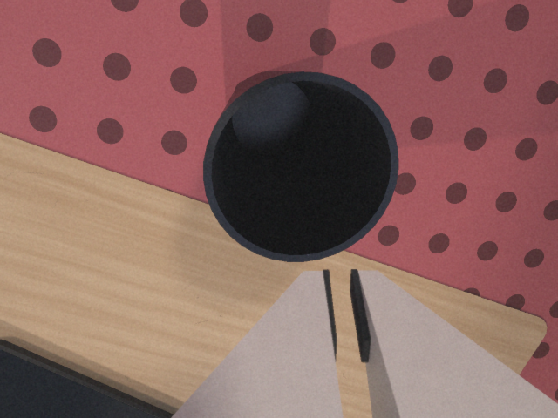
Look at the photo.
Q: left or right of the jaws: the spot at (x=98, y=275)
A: Should be left.
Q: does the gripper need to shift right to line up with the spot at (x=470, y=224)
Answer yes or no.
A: Yes.
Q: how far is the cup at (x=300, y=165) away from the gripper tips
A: Around 16.5 cm, I'd say.
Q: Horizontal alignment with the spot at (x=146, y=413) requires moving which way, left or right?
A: I'd say left.
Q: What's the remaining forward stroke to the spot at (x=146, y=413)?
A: The spot at (x=146, y=413): 13.4 cm.
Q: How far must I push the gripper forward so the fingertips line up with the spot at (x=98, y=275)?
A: 15.6 cm along the approach axis.
